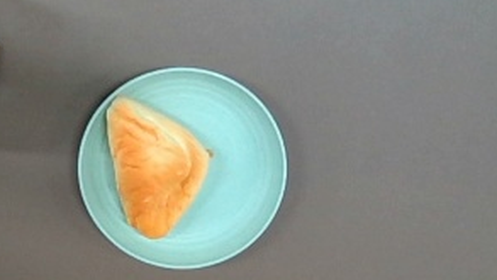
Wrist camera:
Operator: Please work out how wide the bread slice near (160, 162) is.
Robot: 95 millimetres
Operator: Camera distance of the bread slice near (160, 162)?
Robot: 598 millimetres
